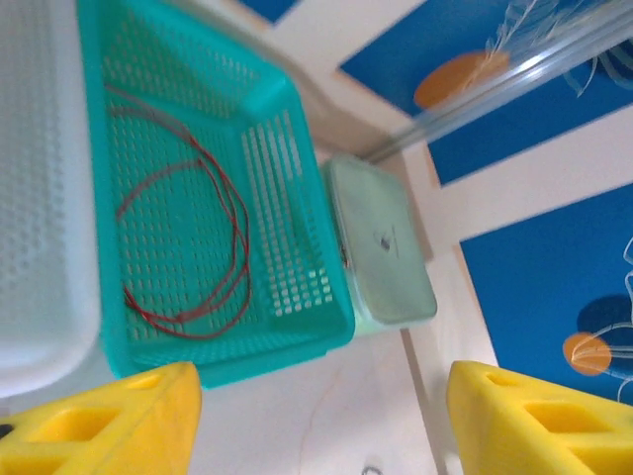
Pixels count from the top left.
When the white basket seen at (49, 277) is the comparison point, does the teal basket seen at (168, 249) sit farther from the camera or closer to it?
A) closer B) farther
B
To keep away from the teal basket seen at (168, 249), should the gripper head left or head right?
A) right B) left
A
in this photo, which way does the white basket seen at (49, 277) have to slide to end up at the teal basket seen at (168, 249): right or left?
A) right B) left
A
